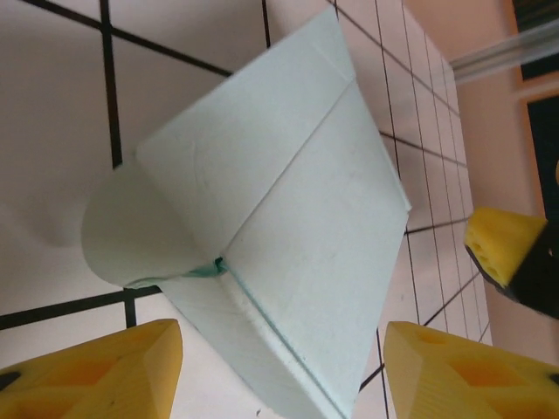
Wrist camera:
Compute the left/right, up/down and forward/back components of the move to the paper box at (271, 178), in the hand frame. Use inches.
left: 0.2 inches, up: 1.1 inches and forward: 1.9 inches
